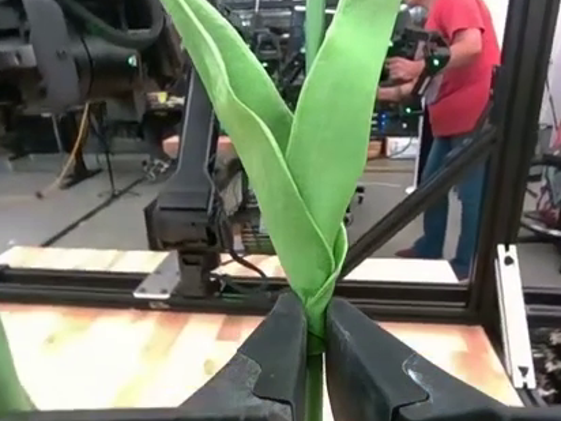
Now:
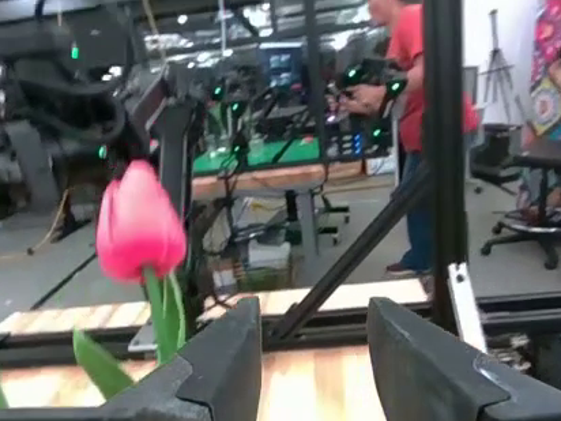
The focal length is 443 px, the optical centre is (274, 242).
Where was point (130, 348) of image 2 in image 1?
[135, 294]
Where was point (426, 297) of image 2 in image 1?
[459, 279]
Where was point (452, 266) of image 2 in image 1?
[501, 246]
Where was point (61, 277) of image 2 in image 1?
[68, 222]
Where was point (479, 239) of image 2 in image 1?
hidden
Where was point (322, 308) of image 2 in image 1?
[347, 278]
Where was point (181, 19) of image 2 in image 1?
out of view
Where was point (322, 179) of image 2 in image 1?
hidden
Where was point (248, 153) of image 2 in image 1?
hidden
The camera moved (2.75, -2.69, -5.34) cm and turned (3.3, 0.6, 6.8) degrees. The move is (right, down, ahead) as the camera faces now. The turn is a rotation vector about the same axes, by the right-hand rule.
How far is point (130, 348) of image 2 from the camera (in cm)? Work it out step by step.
Same point in image 1: (135, 294)
Lens distortion: small
Without the rotation = (135, 294) rotated by (-3.3, -0.6, -6.8) degrees = (137, 337)
Parallax in y = 337 − 348 = -11 px
Pixels from centre = 337 − 242 = 95 px
Depth = (focal length × move down − pixels from centre × move ahead) / parallax = (443 × (-2.69) − 95 × (-5.34)) / (-11) = (-1191.67 − (-507.3)) / (-11) = -684.37 / (-11) = 62.2 cm
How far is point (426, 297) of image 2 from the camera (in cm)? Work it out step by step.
Same point in image 1: (459, 279)
Lens distortion: small
Without the rotation = (459, 279) rotated by (-3.3, -0.6, -6.8) degrees = (459, 283)
Parallax in x = 459 − 426 = 33 px
Pixels from centre = 459 − 274 = 185 px
Depth = (focal length × move right − pixels from centre × move ahead) / parallax = (443 × 2.75 − 185 × (-5.34)) / 33 = (1218.25 − (-987.9)) / 33 = 2206.15 / 33 = 66.9 cm
